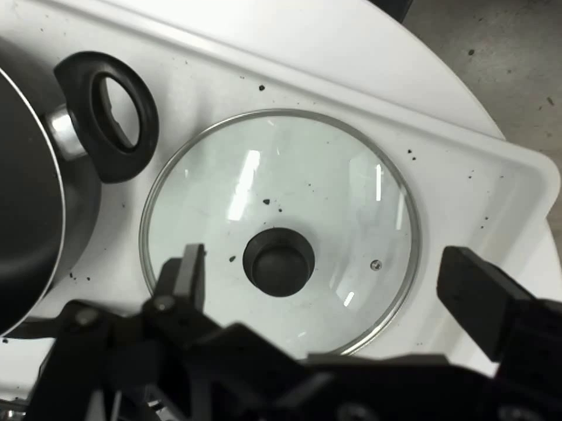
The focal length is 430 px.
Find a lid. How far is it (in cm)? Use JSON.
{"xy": [300, 195], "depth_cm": 37.4}
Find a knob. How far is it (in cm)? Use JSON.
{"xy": [278, 266], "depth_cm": 34.7}
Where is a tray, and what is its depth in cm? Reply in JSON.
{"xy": [538, 169], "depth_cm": 33.2}
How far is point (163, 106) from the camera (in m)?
0.362
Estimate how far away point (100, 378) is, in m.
0.088
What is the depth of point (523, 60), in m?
1.106
